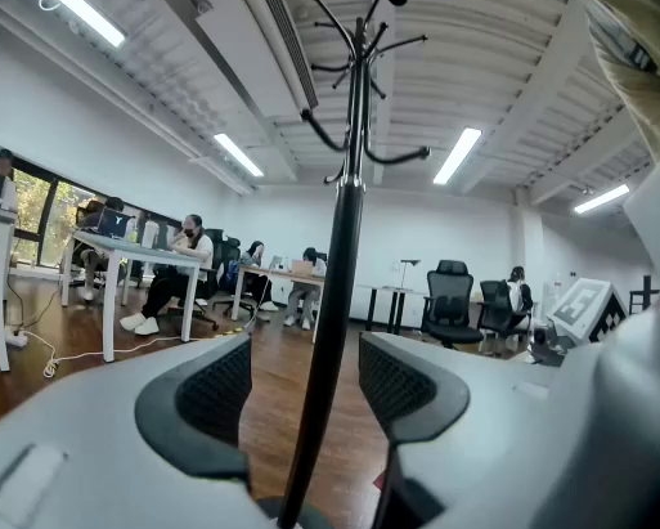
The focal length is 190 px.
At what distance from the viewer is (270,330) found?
89.31 inches

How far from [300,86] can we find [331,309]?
217.8cm

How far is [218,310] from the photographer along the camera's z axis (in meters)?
2.453

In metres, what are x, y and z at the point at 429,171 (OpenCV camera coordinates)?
(1.845, -1.635, 3.172)

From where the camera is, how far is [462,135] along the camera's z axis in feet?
5.043

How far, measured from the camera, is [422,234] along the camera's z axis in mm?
3281

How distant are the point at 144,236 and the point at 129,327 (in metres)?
0.779

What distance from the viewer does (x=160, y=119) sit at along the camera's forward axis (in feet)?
4.875

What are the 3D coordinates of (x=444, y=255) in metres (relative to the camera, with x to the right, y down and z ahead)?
(1.991, -0.127, 3.203)

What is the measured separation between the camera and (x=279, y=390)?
1.112 m

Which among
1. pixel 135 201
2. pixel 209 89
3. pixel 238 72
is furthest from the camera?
pixel 135 201

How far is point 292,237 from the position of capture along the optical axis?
3.643m

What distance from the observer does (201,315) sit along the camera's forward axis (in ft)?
5.716

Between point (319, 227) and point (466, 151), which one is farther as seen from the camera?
point (319, 227)

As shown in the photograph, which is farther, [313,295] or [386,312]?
[386,312]

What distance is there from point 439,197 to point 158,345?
434.9cm

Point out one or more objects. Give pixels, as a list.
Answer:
- hooks (360, 43)

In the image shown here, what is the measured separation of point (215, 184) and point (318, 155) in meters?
2.429
